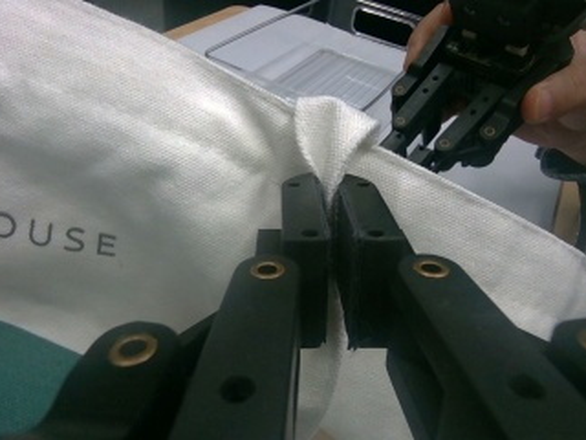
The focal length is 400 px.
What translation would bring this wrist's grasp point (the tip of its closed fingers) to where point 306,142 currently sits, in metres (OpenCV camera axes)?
(-0.002, -0.019, 0.014)

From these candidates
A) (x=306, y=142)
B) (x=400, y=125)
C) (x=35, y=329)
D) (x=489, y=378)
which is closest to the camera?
(x=489, y=378)

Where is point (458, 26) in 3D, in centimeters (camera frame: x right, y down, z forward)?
(9.4, -11.0, 22.3)

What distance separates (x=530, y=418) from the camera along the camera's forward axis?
46 mm

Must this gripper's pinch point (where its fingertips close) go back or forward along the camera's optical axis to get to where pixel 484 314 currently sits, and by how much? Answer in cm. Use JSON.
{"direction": "back", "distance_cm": 4.5}

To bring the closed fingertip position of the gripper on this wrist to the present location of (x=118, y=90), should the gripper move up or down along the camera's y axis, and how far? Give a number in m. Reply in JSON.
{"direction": "up", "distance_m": 0.036}

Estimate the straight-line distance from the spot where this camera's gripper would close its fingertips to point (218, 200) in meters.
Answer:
0.035

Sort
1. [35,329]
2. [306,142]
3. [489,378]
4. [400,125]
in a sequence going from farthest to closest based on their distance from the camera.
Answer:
[400,125], [35,329], [306,142], [489,378]

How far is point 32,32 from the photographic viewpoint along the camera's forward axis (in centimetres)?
12.7

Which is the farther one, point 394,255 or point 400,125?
point 400,125

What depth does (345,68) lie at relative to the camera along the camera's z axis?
1.753 ft

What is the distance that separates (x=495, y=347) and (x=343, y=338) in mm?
50

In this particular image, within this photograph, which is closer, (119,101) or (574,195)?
(119,101)

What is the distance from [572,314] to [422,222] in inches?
2.98

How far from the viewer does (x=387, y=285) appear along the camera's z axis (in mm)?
85

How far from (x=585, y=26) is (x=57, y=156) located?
0.252 meters

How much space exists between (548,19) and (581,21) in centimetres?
1.6

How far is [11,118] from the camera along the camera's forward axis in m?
0.120

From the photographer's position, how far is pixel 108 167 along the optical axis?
0.410 feet

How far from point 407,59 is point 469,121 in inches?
2.49

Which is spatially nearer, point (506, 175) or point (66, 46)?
point (66, 46)

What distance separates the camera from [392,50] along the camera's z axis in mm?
588

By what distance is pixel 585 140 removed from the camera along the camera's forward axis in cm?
25.1

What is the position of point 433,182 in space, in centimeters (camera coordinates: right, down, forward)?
(4.5, -1.2, 12.8)

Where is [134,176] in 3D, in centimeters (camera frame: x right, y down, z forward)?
(-5.0, -1.3, 12.5)

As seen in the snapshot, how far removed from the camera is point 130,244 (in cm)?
13.7

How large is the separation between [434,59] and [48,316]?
0.230 metres
